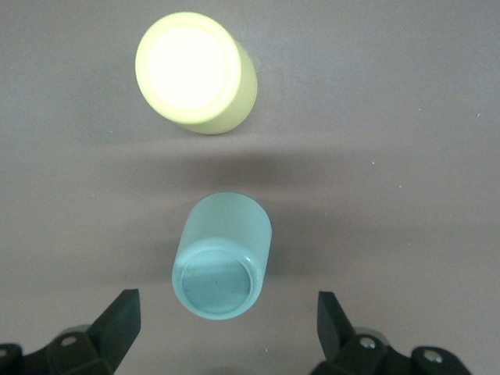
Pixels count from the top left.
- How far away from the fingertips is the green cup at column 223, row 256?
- Approx. 1.0 in
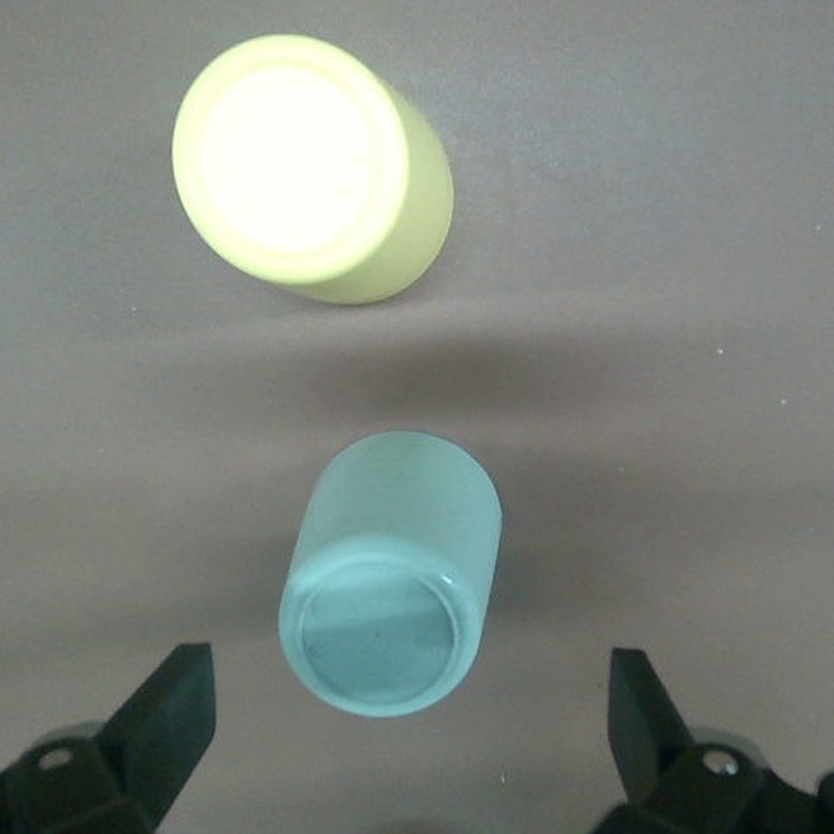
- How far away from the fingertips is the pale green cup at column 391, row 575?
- Approx. 1.0 in
